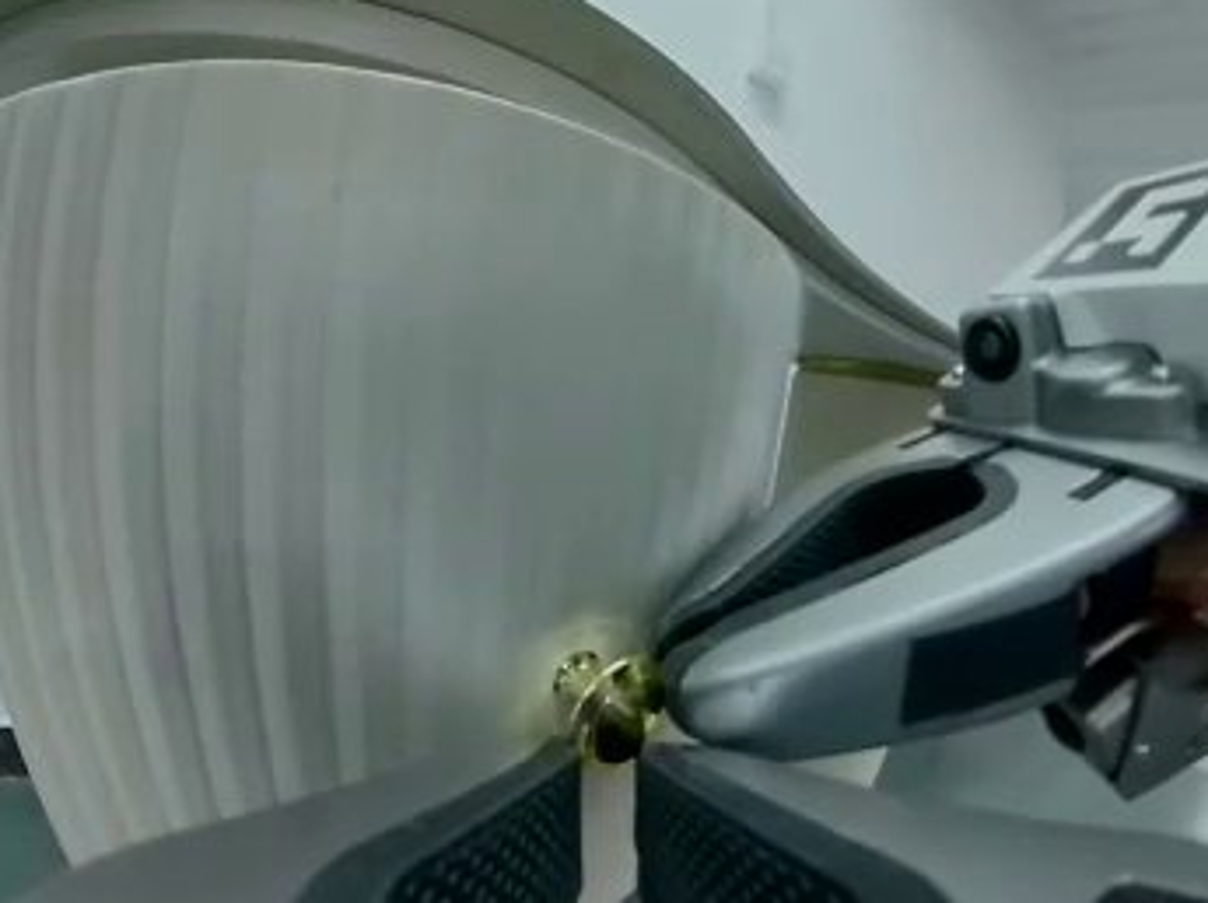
Does the knob at (x=600, y=701) surpass 40 millimetres in width?

No

